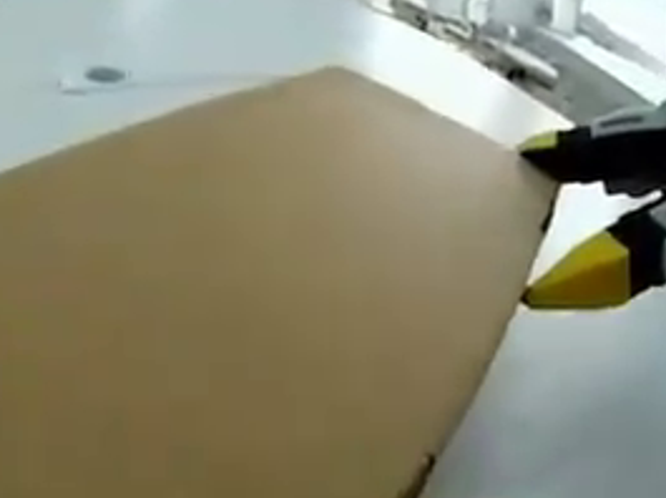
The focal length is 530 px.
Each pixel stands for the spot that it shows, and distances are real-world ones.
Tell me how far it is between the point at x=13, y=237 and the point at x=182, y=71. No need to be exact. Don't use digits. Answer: four hundred five millimetres
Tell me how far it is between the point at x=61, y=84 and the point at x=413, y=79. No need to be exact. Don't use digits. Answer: four hundred forty-three millimetres
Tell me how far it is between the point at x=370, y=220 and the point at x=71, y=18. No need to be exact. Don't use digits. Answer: five hundred sixty-seven millimetres
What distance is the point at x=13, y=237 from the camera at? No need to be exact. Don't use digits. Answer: one hundred twenty-one millimetres
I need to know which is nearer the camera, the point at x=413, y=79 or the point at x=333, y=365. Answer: the point at x=333, y=365
